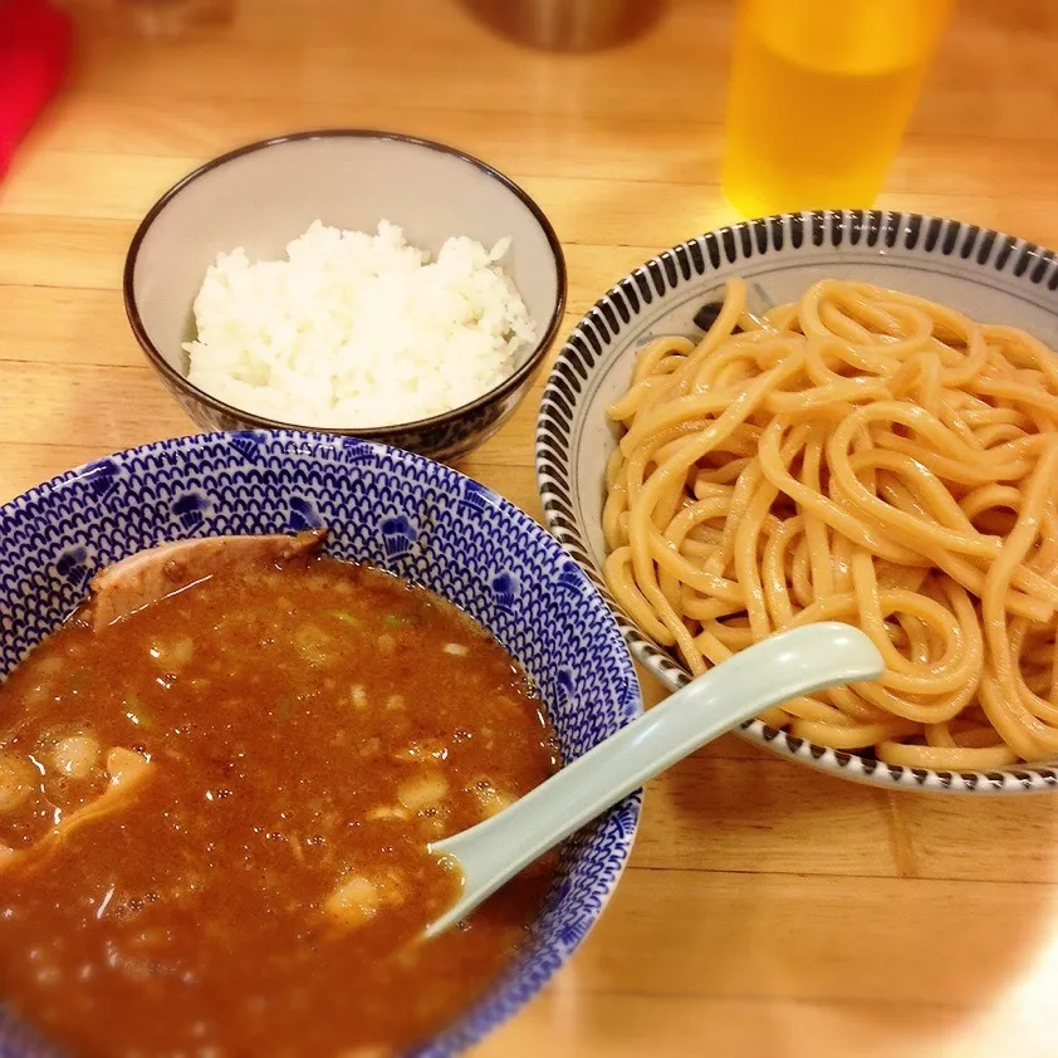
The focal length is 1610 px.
(1) Which of the brown rim bowl at (349, 201) and the slice of chashu pork at (186, 569) is the camera farther from?
a) the slice of chashu pork
b) the brown rim bowl
Solution: b
